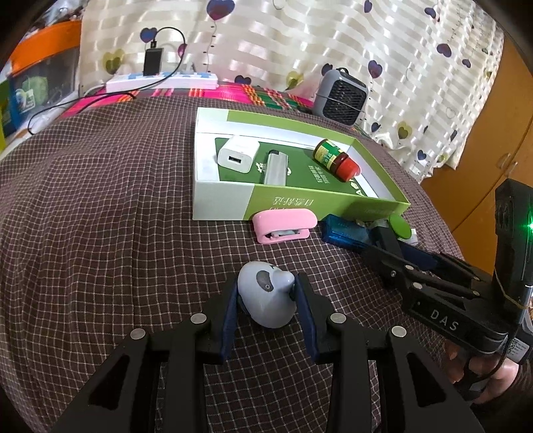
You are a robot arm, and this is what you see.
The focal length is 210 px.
Q1. Which one would be too big for the other's tight-fitting case, the grey fan heater or the red-capped bottle at <336, 160>?
A1. the grey fan heater

Q2. If the power strip swapped spots with whatever lies at the centre of the frame, would the centre item head left or right?
A2. left

Q3. Would it be correct to say the grey fan heater sits farther from the lens than the red-capped bottle at <336, 160>?
A3. yes

Q4. After rotating the frame by 180°, which direction from the pink stapler, left or right, would you look to find the power strip?
A4. right

Q5. If this image were a map with north pointing down, which of the white charger or the power strip would lie further north?
A5. the white charger

Q6. Which side of the image, left or right, is farther from the green disc?
A6. left

